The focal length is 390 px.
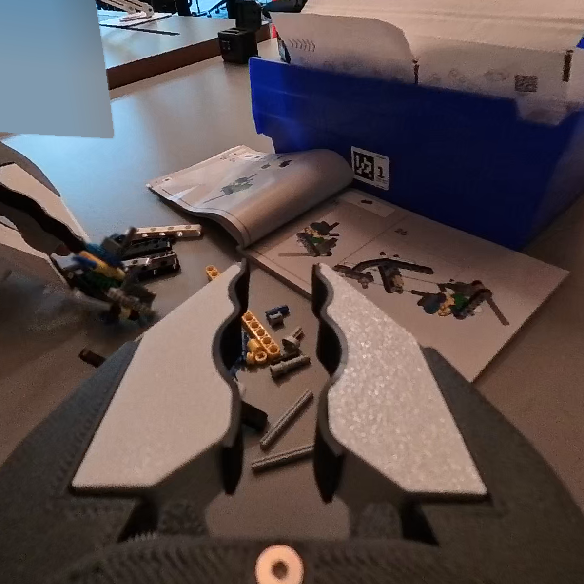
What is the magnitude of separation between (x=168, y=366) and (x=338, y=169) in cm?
29.8

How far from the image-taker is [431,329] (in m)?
0.24

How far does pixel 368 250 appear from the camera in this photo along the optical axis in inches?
11.70

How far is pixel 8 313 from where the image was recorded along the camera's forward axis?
291 mm

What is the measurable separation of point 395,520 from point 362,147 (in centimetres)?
31.6

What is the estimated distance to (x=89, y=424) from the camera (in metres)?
0.07

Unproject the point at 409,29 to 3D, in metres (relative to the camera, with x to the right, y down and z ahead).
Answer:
(0.074, -0.167, 0.256)

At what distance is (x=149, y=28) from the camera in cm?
104.9

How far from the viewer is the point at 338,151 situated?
35.6 centimetres

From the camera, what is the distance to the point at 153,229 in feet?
1.13

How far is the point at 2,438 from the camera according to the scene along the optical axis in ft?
0.70

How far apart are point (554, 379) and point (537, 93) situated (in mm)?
154

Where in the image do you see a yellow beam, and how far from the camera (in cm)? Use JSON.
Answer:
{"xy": [259, 332], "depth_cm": 24.4}

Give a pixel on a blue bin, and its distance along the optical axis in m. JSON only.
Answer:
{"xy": [473, 136], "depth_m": 0.252}

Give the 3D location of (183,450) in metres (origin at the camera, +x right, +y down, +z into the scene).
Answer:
(-0.019, 0.028, 0.068)

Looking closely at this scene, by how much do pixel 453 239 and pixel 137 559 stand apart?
0.29 m
